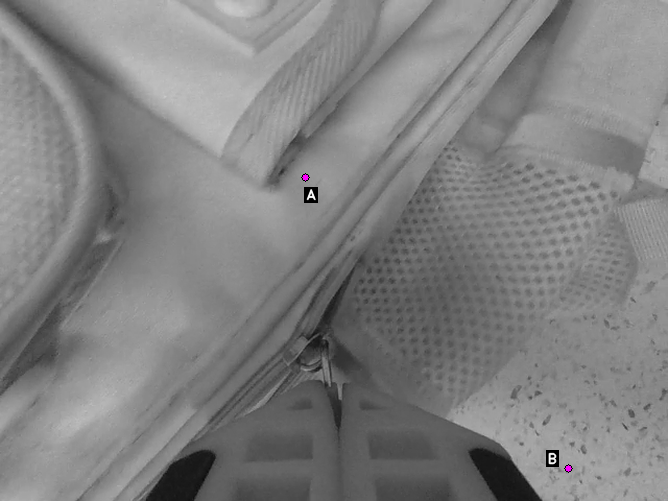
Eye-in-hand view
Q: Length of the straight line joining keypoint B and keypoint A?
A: Close to 15.2 cm.
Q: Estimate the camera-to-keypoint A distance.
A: Its depth is about 10.1 cm.
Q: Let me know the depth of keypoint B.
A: Looks like 15.7 cm.
